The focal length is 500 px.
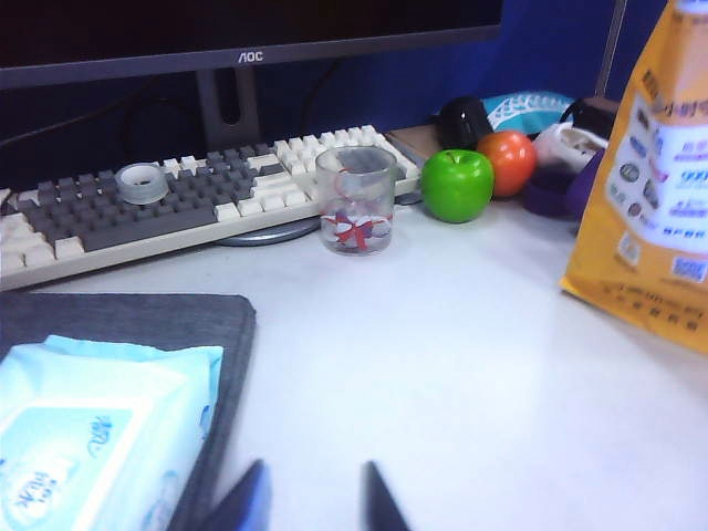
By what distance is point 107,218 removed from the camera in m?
0.486

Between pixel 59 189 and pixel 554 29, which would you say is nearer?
pixel 59 189

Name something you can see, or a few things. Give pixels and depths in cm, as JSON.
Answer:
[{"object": "orange ball", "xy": [509, 160], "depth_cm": 57.1}, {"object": "wipes pack", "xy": [90, 433], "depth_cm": 24.1}, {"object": "dark mat", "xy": [134, 322], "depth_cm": 37.9}]

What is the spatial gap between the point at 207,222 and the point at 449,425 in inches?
12.06

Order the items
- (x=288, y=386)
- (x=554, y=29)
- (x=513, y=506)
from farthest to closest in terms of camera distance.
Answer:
1. (x=554, y=29)
2. (x=288, y=386)
3. (x=513, y=506)

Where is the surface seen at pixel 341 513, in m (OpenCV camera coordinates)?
(-0.012, 0.136, 0.278)

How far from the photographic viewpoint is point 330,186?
18.63 inches

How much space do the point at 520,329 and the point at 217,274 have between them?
0.278 m

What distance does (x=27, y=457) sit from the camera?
0.751 feet

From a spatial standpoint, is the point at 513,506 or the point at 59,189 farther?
the point at 59,189

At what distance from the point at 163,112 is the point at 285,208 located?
210 mm

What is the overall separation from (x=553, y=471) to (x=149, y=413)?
0.752ft

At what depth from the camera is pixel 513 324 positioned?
41.3 centimetres

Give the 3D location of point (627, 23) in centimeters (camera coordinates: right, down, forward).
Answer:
(43.6, -40.2, 83.1)

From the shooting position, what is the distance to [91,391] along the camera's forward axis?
0.263m

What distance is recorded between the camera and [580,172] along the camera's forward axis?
535mm

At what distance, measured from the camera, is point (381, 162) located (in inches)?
20.30

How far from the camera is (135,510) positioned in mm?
216
